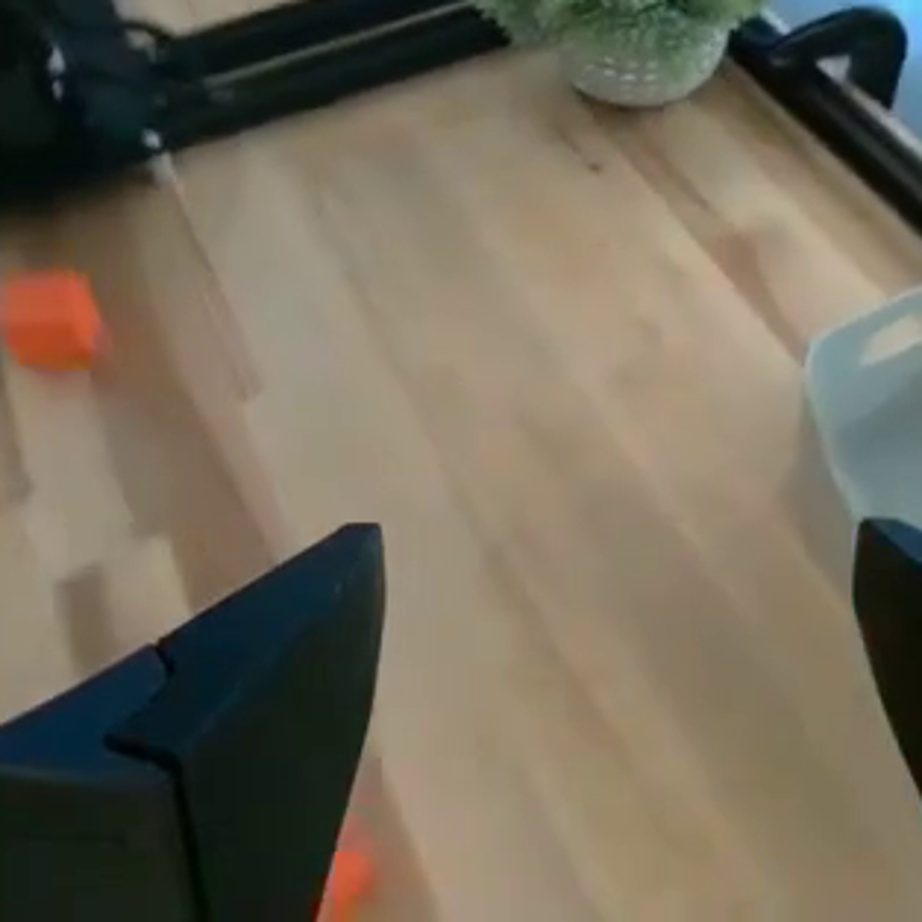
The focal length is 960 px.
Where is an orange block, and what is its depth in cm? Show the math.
Position in the image: (48, 321)
Edge pixels: (48, 271), (48, 368)
Size in the image = 368 − 271 = 97 px
Real size ≈ 4.2 cm
Depth = focal length × real size ÷ size in the image = 960 × 4.2 ÷ 97 = 41.6 cm
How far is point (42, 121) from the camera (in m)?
0.457
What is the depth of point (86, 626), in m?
0.351
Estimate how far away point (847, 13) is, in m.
0.509
